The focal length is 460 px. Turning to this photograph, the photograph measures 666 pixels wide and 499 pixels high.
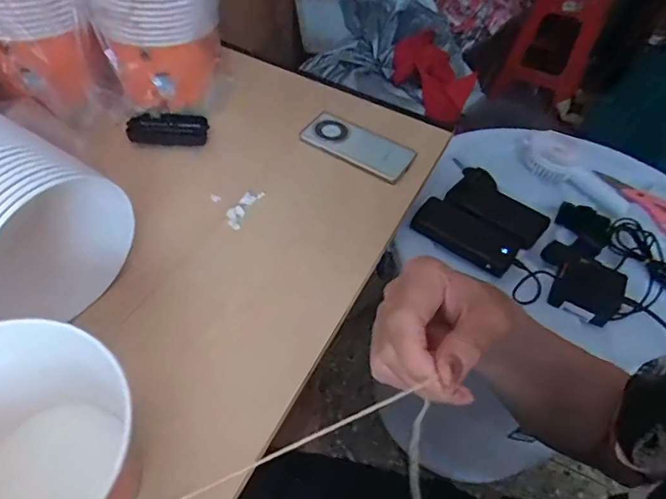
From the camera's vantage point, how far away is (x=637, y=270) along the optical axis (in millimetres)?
749

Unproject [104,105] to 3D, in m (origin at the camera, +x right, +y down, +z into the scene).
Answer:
(-0.307, -0.193, 0.594)

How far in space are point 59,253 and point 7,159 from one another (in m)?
0.132

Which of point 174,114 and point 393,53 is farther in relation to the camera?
point 393,53

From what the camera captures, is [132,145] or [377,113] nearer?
[132,145]

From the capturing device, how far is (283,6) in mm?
1323

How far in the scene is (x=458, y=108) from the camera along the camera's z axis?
1.344 metres

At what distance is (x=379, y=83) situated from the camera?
1.262m

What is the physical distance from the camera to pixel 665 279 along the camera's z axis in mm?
735

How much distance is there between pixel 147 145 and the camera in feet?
2.076

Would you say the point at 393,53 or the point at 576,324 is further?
the point at 393,53

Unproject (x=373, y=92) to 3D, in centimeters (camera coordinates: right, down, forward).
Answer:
(11.0, -43.7, 129.2)

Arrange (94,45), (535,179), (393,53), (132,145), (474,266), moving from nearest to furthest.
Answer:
(94,45) → (132,145) → (474,266) → (535,179) → (393,53)

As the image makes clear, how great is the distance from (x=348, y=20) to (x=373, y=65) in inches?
6.15

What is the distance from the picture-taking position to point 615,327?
2.190ft

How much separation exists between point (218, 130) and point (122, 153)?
5.57 inches

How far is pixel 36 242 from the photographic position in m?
0.486

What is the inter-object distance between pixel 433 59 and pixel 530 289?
2.644 ft

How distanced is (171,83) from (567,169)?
692mm

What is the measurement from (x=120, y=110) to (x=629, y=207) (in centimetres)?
85.4

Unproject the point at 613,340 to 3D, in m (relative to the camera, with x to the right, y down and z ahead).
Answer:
(0.383, 0.125, 0.664)

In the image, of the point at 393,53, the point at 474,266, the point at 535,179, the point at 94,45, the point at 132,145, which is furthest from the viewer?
the point at 393,53

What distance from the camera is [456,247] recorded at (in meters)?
0.711
